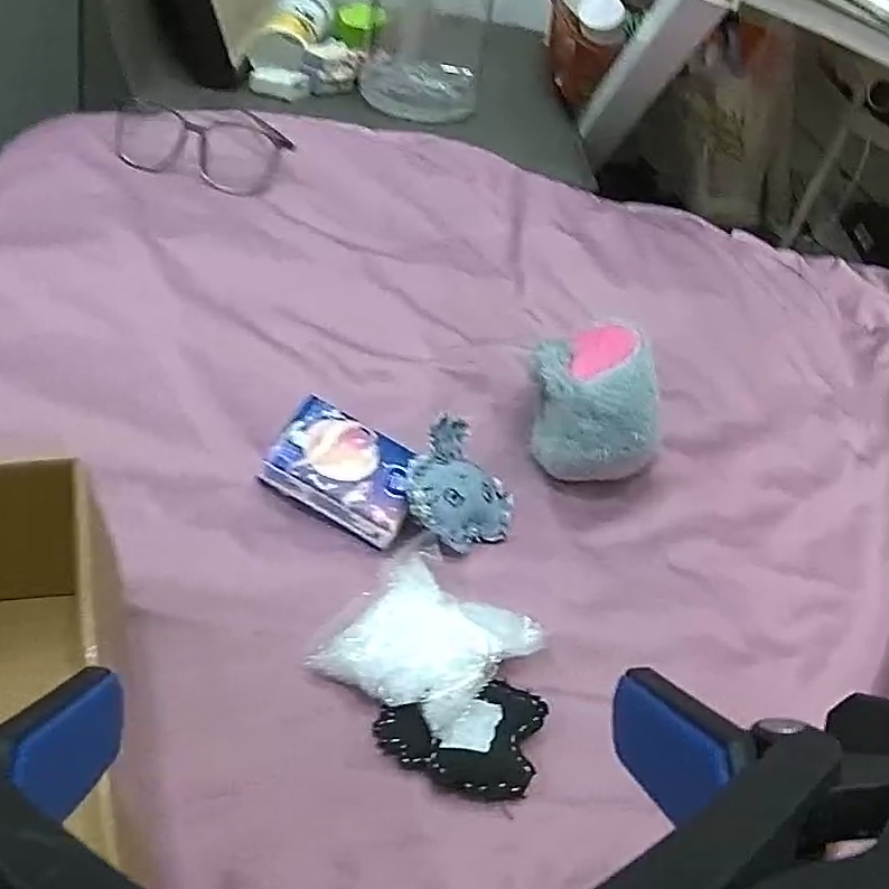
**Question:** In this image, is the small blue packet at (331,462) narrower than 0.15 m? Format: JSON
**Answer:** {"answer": true}

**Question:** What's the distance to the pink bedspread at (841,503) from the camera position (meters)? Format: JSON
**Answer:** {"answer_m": 0.455}

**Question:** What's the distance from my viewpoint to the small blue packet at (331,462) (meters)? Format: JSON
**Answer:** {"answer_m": 0.402}

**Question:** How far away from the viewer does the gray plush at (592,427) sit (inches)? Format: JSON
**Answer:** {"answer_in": 15.6}

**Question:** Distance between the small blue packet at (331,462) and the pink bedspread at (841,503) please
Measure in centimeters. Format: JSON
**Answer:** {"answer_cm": 31.4}

